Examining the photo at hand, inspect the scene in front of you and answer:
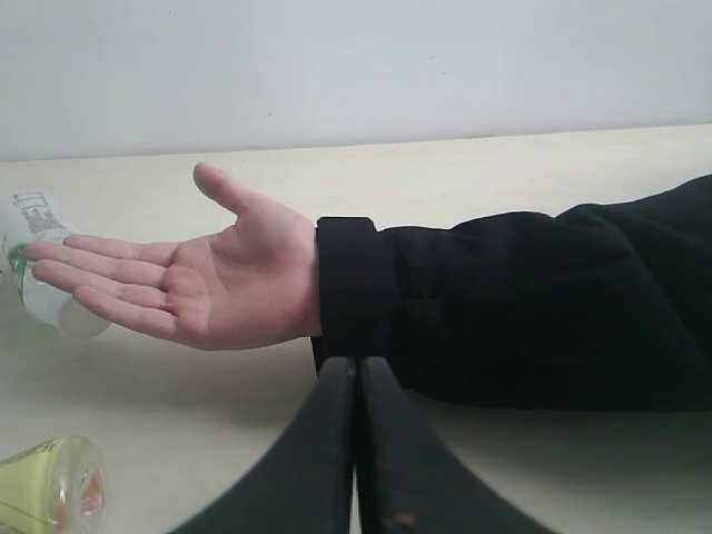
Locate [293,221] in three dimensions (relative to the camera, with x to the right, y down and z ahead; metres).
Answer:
(-0.034, -0.013, 0.303)

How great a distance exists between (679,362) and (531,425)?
0.106 m

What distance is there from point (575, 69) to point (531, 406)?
48.5 cm

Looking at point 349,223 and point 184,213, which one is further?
point 184,213

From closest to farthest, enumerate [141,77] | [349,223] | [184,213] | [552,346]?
1. [552,346]
2. [349,223]
3. [184,213]
4. [141,77]

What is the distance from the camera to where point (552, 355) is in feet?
0.869

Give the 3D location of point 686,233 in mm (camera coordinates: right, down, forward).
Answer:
(157, -6, 261)

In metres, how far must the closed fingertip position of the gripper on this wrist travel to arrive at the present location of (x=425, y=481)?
0.048

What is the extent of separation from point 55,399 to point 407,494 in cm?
36.5

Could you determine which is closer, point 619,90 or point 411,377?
point 411,377

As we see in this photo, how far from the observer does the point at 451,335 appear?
0.275 m

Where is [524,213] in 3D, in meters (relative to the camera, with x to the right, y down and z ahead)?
(0.094, -0.018, 0.305)

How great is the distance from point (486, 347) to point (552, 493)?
0.093 meters

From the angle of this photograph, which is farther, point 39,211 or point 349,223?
point 39,211

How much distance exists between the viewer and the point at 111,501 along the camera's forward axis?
30.3 cm

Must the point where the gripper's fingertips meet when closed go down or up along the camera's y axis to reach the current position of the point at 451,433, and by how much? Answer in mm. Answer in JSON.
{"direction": "down", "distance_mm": 78}

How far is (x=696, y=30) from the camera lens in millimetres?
617

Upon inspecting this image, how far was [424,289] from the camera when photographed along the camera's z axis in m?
0.281

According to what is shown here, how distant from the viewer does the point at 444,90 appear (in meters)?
0.652

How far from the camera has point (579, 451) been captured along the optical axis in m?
0.314

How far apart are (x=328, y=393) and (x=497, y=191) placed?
0.497 m

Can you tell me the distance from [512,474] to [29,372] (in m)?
0.325

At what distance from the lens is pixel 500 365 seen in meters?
0.274

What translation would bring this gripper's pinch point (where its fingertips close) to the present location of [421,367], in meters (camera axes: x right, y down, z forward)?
(0.033, 0.030, 0.166)

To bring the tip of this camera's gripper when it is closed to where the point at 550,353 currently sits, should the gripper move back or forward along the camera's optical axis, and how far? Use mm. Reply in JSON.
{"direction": "forward", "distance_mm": 145}

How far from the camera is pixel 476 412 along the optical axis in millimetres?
338

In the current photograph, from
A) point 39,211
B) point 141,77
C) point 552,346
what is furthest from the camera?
point 141,77
